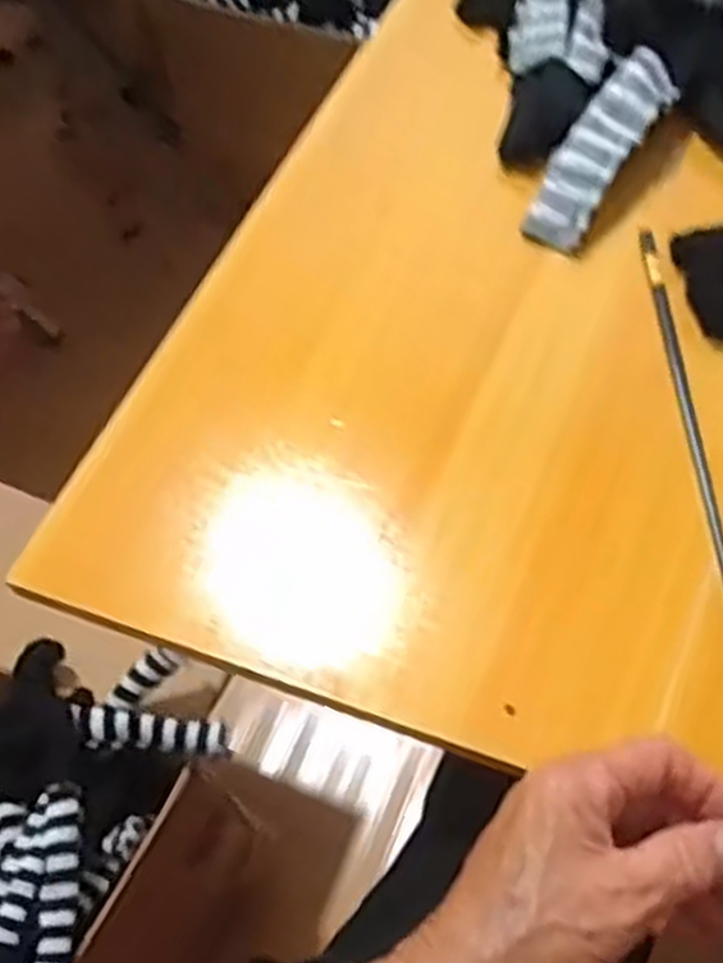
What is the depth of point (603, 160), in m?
0.53
